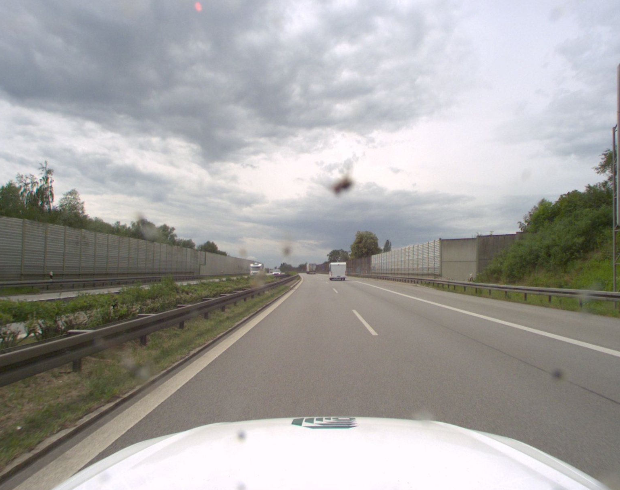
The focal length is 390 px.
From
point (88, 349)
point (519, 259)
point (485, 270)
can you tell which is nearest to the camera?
point (88, 349)

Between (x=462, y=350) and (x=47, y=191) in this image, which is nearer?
(x=462, y=350)

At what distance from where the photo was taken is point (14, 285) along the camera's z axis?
73.8 feet

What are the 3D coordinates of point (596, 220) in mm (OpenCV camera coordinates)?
(17212, -1398, 23138)

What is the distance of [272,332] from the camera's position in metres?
9.77

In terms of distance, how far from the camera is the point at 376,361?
6.56 metres

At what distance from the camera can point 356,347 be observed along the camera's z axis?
7.71m

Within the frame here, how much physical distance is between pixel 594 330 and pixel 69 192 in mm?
66002

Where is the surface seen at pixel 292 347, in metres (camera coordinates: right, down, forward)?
(-0.34, 2.06, 7.77)

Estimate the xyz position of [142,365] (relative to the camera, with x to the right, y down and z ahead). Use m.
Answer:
(-2.51, 1.80, 5.85)

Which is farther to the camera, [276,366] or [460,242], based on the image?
[460,242]

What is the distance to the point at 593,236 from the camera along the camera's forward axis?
912 inches

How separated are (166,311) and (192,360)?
2.07m

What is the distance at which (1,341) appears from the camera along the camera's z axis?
4.47 meters

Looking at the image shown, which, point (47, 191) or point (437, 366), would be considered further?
point (47, 191)

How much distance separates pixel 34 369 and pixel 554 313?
14.1 m

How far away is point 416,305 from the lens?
16939mm

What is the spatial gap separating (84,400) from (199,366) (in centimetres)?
213

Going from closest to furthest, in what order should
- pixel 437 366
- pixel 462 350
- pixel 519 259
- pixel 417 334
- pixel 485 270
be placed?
1. pixel 437 366
2. pixel 462 350
3. pixel 417 334
4. pixel 519 259
5. pixel 485 270

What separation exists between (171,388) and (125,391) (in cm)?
55

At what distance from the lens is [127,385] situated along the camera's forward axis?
193 inches

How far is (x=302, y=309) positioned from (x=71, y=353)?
38.3ft

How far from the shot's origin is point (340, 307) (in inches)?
648
